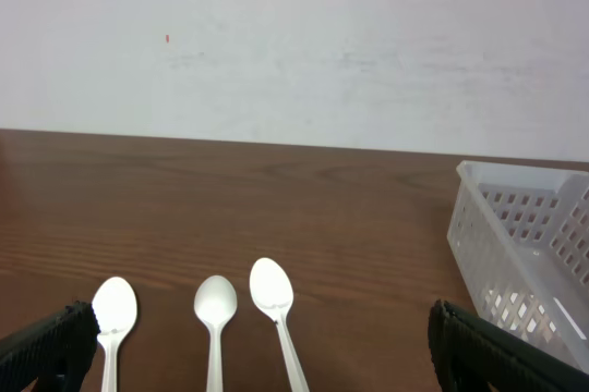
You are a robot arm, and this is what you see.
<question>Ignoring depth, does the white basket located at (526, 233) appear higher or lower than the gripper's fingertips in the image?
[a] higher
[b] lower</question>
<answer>a</answer>
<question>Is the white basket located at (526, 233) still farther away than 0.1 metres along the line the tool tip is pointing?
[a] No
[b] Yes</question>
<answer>b</answer>
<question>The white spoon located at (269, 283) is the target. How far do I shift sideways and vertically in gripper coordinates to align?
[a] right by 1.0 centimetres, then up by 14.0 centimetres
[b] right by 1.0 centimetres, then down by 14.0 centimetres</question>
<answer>b</answer>
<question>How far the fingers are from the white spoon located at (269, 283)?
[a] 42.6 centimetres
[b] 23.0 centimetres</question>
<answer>b</answer>
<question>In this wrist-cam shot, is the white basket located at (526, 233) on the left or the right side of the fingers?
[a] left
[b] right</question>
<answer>b</answer>
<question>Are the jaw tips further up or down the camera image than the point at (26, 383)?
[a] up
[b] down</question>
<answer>a</answer>
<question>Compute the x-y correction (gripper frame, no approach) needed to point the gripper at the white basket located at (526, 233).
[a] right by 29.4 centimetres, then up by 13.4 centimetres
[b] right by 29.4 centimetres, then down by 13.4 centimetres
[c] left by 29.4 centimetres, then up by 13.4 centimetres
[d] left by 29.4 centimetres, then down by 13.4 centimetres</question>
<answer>b</answer>
